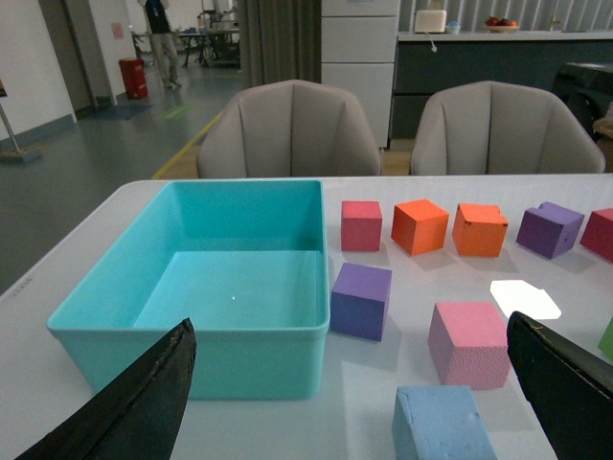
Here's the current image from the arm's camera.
Compared with point <442, 145>, is point <97, 402> closer to the camera?

yes

I wonder if point <580, 133> is further away from the camera than point <440, 376>.

yes

distance camera point <354, 133>
Roughly is fine.

967 mm

What is the depth value of point <431, 220>? Roughly is fine.

560 mm

Estimate the real-world distance between point <354, 133> and point <97, 402>. Roughly is fine.

956 mm

